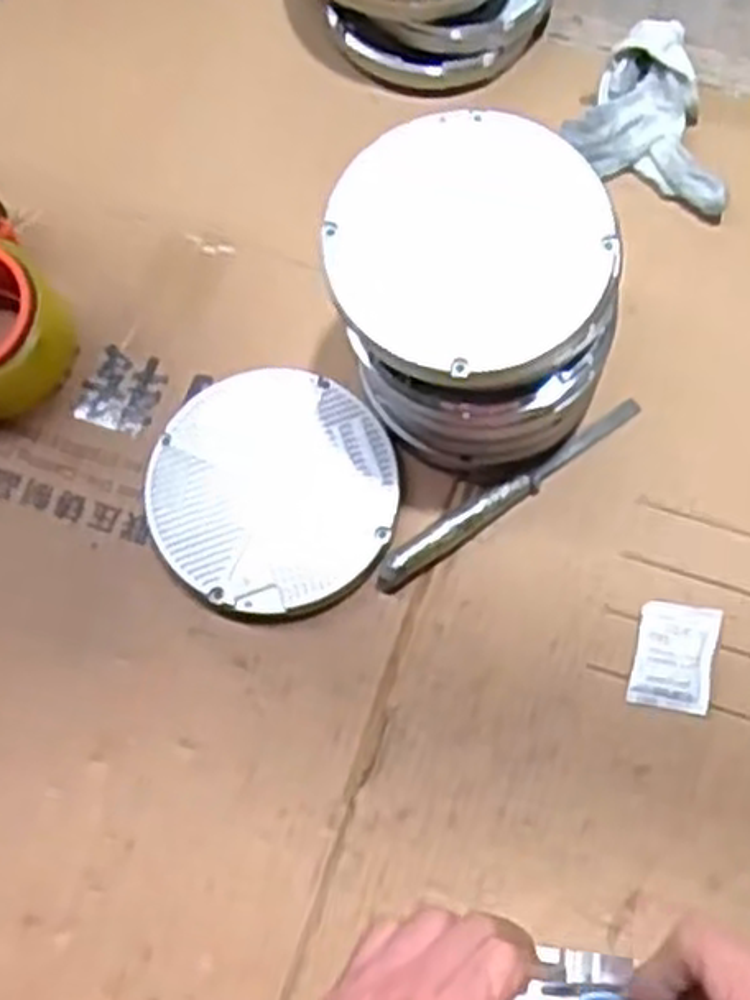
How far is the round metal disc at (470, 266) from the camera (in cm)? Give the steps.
Endpoints: (319, 250), (622, 250)
Actual span ≈ 14.6 cm
Span in the image = 622 - 319 = 303 px
Focal length ≈ 1120 px
Distance = focal length × actual span / span in the image = 1120 × 14.6 / 303 = 54.0 cm
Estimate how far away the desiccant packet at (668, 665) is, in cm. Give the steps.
Endpoints: (683, 604), (666, 710)
Actual span ≈ 5.9 cm
Span in the image = √((683 - 666)² + (710 - 604)²) = 107 px
Distance = focal length × actual span / span in the image = 1120 × 5.9 / 107 = 61.8 cm
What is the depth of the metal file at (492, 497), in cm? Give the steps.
Endpoints: (376, 583), (635, 402)
Actual span ≈ 17.9 cm
Span in the image = √((635 - 376)² + (583 - 402)²) = 316 px
Distance = focal length × actual span / span in the image = 1120 × 17.9 / 316 = 63.4 cm
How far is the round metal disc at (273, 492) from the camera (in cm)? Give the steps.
Endpoints: (143, 492), (400, 492)
Actual span ≈ 14.6 cm
Span in the image = 400 - 143 = 257 px
Distance = focal length × actual span / span in the image = 1120 × 14.6 / 257 = 63.6 cm
